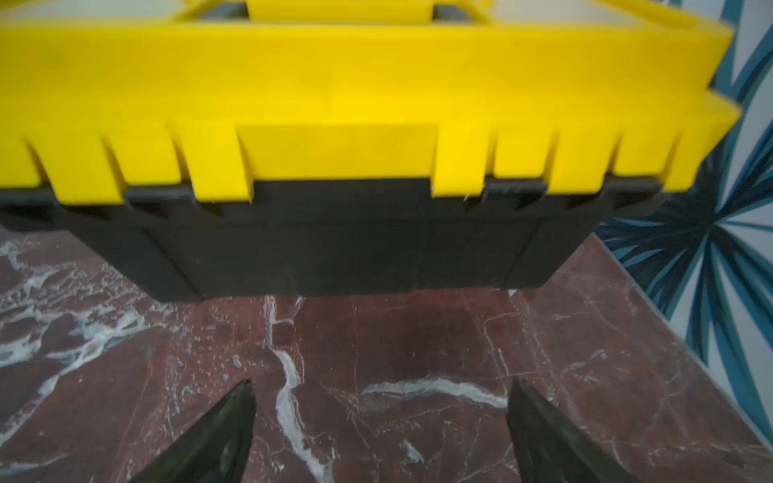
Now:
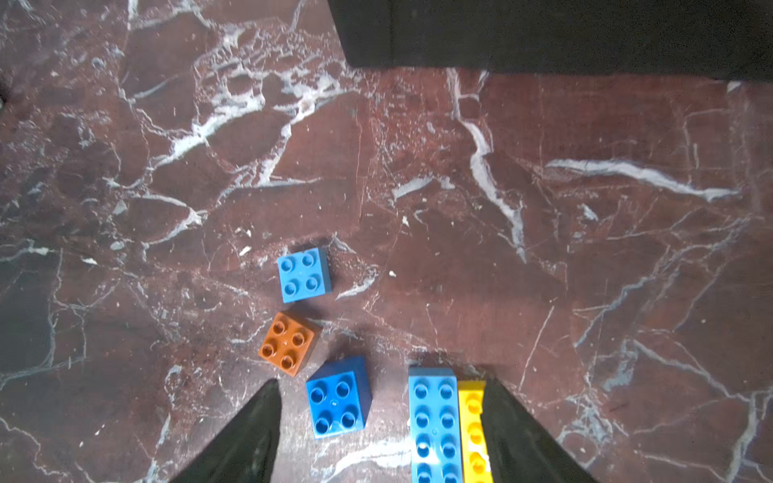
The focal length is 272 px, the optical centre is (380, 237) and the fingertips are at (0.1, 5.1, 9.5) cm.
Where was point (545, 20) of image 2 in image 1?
[315, 263]
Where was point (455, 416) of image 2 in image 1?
out of view
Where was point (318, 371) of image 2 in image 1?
out of view
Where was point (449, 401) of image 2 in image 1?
out of view
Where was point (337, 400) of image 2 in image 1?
out of view
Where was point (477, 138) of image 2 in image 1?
[288, 368]
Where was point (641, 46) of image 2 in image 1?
[414, 273]
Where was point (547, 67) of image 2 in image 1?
[348, 292]
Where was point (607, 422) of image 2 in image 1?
out of view
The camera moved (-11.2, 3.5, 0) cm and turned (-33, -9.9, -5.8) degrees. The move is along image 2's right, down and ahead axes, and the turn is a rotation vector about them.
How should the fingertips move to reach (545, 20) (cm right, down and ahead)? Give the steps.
Match in image 1: (315, 263)
Lens distortion: small
Corrected for the turn = (315, 263) rotated by (33, 9.9, 5.8) degrees = (366, 91)
Shift in x = 366 - 545 = -179 px
Pixels from centre = 366 - 380 = -14 px
Depth = (focal length · move right - pixels from centre · move ahead) / shift = (272 · (-11.2) - (-14) · 0) / (-179) = (-3046.4 - 0) / (-179) = -3046.4 / (-179) = 17.0 cm
Right of the camera ≈ 10.4 cm
Down from the camera ≈ -12.7 cm
From the fingertips = (right, down, depth) - fingertips = (10.4, -12.7, 17.0) - (0.1, 5.1, 9.5) = (10.3, -17.8, 7.5) cm
Would the fingertips close on that exact spot? no
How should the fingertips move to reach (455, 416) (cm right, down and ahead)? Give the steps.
Match in image 1: out of view, so can't triangulate
Estimated depth ≈ 17.8 cm
Right of the camera ≈ 5.0 cm
Down from the camera ≈ 11.0 cm
From the fingertips = (right, down, depth) - fingertips = (5.0, 11.0, 17.8) - (0.1, 5.1, 9.5) = (4.9, 5.9, 8.3) cm
Would the fingertips close on that exact spot? no
